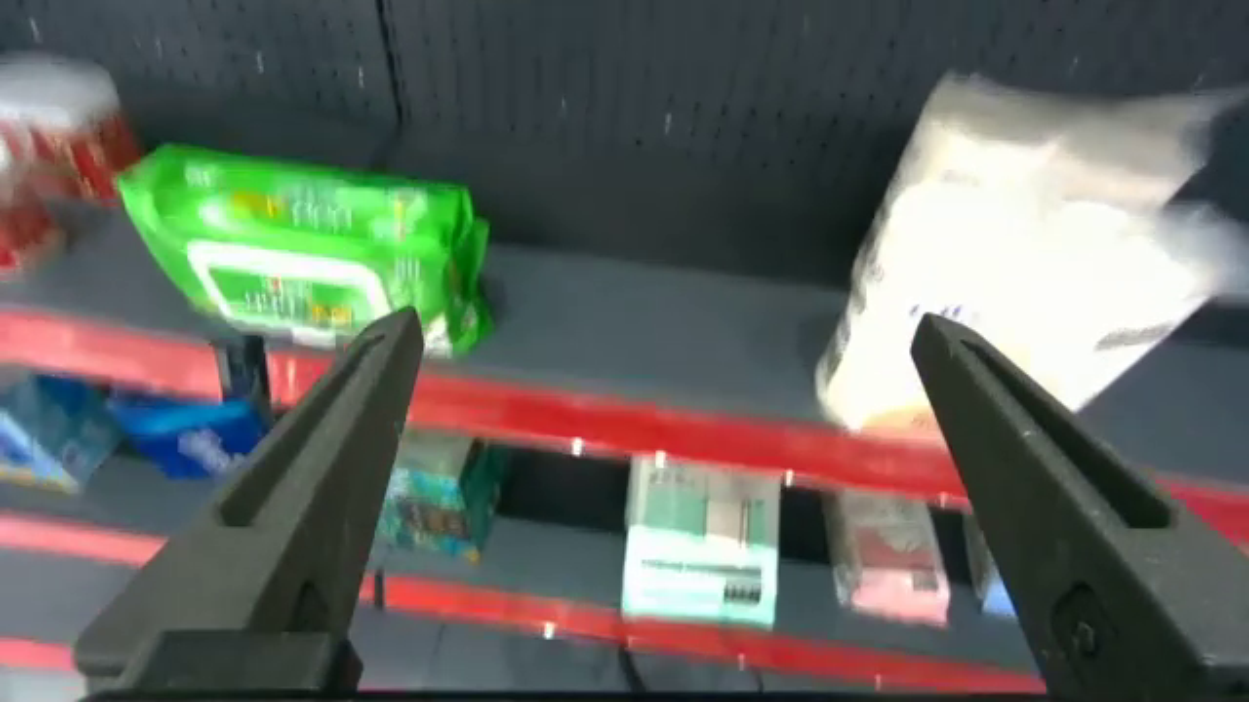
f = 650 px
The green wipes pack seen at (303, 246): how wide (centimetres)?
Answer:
around 10.9 cm
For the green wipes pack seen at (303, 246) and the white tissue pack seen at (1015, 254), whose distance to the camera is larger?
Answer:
the green wipes pack
